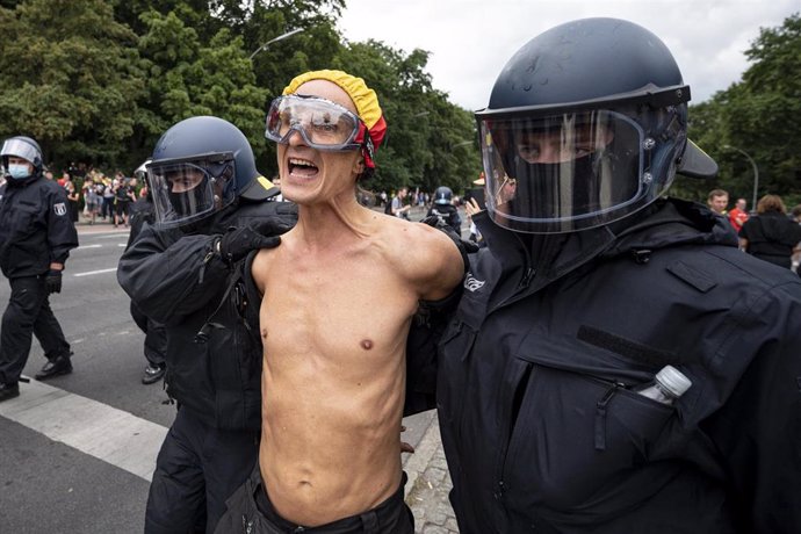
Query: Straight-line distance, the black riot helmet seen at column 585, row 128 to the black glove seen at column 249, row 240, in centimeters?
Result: 65.4 cm
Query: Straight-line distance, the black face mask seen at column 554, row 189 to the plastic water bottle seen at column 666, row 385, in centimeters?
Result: 31.1 cm
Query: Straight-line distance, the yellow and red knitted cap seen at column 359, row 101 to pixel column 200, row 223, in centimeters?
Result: 62.6 cm
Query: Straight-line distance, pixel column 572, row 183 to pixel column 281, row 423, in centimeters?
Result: 63.3 cm
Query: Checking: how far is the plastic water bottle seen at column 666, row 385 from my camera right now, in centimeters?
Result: 87.0 cm
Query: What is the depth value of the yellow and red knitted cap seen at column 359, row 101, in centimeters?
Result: 120.5 cm
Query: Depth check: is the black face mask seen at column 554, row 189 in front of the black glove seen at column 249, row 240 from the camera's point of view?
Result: yes
